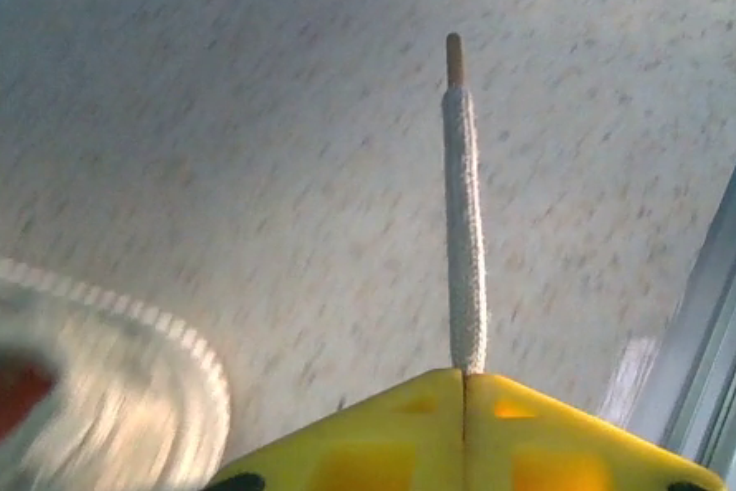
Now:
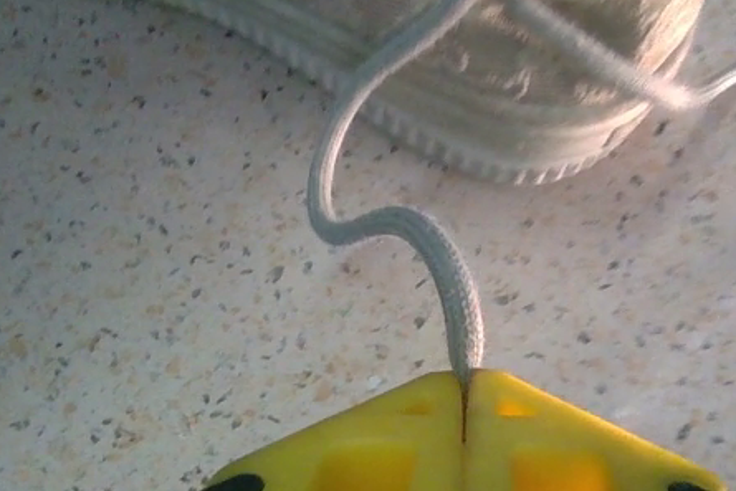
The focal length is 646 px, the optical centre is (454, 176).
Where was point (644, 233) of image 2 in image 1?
out of view
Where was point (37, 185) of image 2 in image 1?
out of view
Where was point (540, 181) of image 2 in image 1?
out of view
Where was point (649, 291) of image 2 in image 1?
out of view
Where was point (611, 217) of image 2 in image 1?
out of view
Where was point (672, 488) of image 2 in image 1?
on the gripper
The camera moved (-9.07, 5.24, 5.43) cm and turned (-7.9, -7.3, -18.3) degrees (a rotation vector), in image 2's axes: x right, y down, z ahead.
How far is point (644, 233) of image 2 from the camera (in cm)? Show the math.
In image 1: out of view, so can't triangulate
Depth: about 18.3 cm
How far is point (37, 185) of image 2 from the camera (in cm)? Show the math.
In image 1: out of view, so can't triangulate
Depth: about 16.5 cm
